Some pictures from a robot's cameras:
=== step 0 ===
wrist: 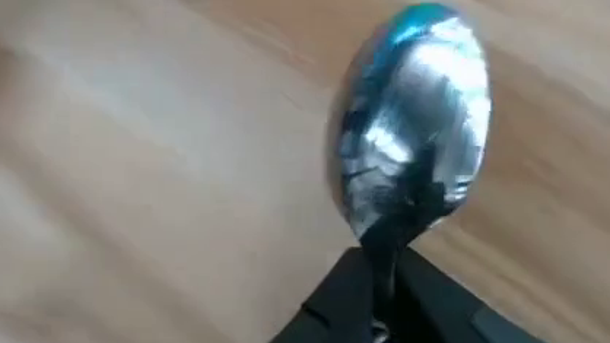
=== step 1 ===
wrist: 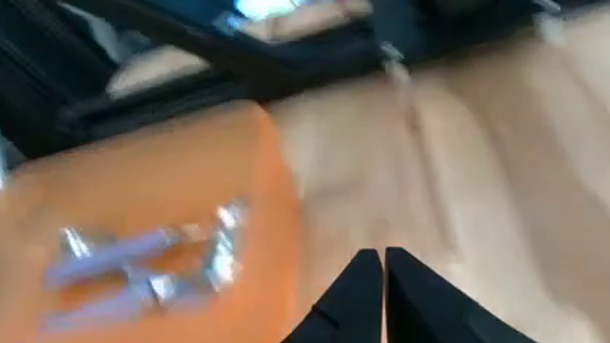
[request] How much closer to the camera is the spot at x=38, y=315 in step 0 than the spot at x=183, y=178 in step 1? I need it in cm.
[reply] 13.1 cm
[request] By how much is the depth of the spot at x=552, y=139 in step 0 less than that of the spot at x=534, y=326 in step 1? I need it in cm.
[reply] 6.3 cm
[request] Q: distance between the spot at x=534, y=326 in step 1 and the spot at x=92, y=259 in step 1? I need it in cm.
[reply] About 25.2 cm
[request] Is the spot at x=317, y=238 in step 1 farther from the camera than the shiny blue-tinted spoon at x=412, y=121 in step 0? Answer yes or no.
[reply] Yes
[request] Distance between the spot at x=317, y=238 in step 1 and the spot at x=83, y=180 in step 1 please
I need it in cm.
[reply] About 15.6 cm
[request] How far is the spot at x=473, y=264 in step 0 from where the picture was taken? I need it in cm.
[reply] About 12.6 cm
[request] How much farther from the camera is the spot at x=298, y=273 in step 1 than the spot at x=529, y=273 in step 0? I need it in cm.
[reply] 12.8 cm
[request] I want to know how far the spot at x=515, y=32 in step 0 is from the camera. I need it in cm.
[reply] About 13.1 cm
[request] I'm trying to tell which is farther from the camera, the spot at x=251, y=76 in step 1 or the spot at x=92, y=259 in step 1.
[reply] The spot at x=251, y=76 in step 1
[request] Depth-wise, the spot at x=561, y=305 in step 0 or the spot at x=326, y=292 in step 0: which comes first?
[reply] The spot at x=326, y=292 in step 0
